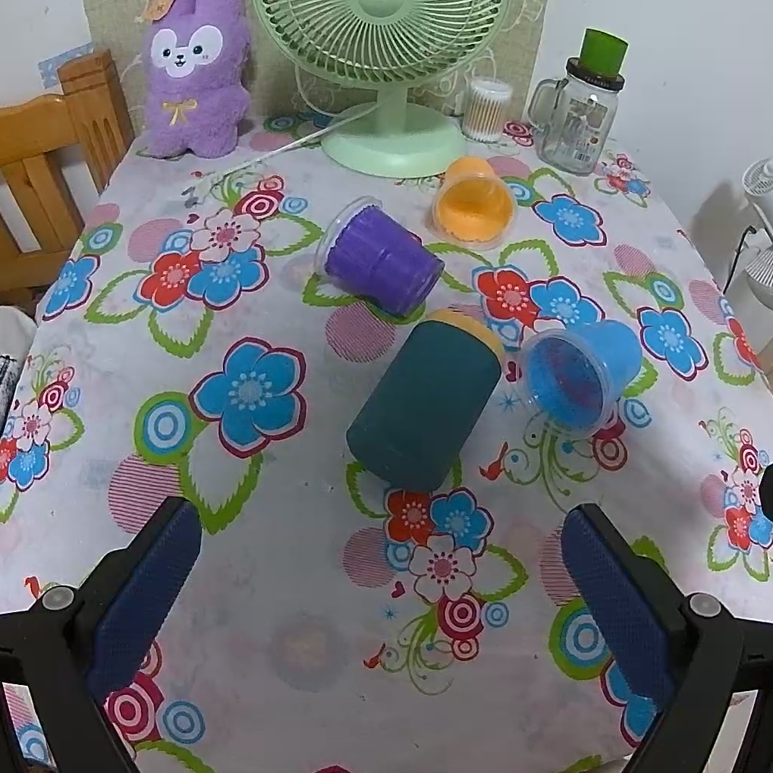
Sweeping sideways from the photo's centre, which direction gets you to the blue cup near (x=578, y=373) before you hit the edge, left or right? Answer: right
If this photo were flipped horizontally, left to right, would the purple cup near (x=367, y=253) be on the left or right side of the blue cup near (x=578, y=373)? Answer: right
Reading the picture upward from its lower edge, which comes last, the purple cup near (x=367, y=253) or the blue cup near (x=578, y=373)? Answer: the purple cup
